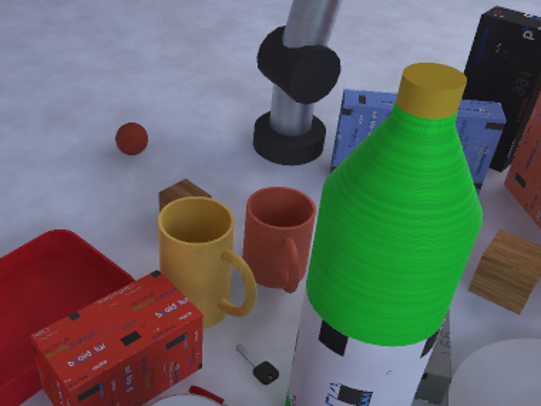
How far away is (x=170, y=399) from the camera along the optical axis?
0.393m

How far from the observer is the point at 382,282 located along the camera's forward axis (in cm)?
35.8

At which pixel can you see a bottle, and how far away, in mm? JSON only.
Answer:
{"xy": [382, 275], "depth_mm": 355}

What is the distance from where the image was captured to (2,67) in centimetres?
97.0

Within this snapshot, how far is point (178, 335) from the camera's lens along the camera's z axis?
493 mm

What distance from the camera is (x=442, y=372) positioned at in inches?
20.75

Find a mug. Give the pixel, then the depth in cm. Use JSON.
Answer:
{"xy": [205, 259], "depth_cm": 52.7}

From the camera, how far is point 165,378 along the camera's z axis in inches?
20.18

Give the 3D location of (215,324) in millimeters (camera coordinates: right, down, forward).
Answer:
(-53, 115, 587)

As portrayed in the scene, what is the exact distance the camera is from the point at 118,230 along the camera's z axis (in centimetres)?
68.0

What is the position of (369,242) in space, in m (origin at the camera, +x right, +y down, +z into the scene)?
(0.051, 0.022, 0.346)

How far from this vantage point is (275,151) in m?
0.793
